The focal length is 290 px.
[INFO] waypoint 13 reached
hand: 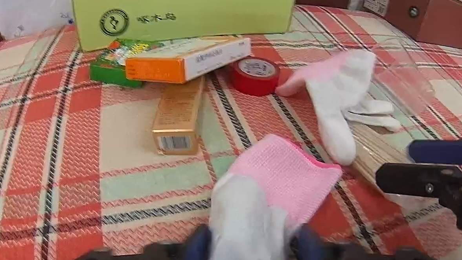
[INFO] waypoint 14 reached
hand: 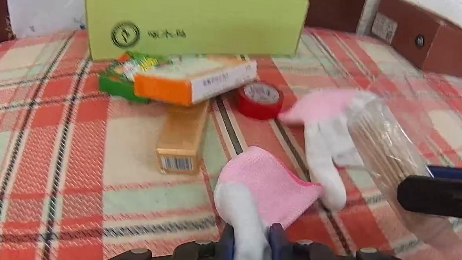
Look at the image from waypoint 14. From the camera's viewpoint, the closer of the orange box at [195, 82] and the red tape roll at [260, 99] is the orange box.
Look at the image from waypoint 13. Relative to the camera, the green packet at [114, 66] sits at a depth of 25.1 cm.
